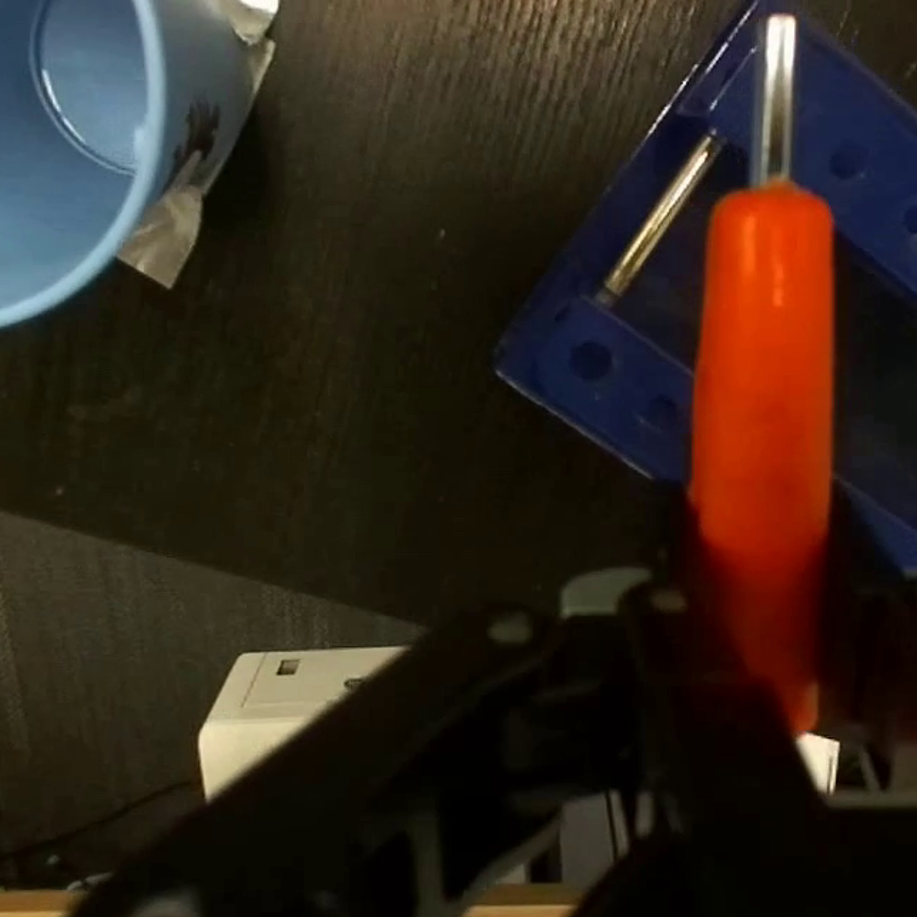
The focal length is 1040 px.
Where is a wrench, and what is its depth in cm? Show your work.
Location: (767, 342)
Opposite edges: (695, 373), (835, 377)
Size in pixels = √((835 − 695)² + (377 − 373)²) = 140 px
Physical size ≈ 2.1 cm
Depth = focal length × physical size / size in pixels = 1040 × 2.1 / 140 = 15.6 cm
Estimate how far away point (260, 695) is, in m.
1.369
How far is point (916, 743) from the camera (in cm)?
11.9
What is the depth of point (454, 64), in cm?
29.5
